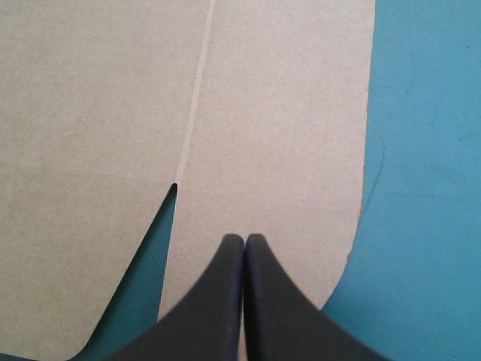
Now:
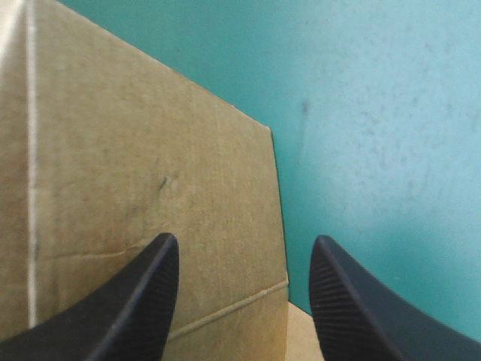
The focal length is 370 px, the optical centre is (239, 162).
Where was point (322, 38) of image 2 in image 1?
out of view
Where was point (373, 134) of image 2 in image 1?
out of view
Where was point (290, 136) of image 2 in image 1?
out of view
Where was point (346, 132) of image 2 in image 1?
out of view
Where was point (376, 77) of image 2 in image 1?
out of view
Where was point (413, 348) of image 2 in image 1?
on the gripper
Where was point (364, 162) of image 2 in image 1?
out of view
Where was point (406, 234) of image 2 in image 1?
out of view
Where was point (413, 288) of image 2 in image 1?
out of view
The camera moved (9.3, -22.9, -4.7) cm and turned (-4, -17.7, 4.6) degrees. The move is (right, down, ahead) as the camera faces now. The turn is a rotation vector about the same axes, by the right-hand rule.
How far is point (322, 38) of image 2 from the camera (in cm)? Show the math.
Match in image 1: out of view, so can't triangulate
Depth by eye ≈ 26.1 cm
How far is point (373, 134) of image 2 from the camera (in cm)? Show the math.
Match in image 1: out of view, so can't triangulate
Depth by eye ≈ 23.9 cm
